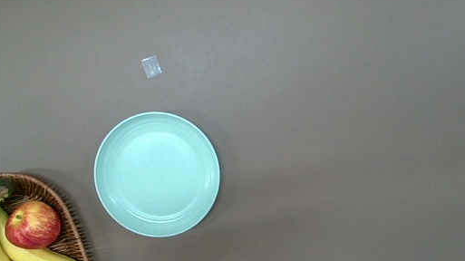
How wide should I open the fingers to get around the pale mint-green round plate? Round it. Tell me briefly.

It measures about 20 cm.

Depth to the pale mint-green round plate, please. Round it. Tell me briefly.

That's 57 cm.

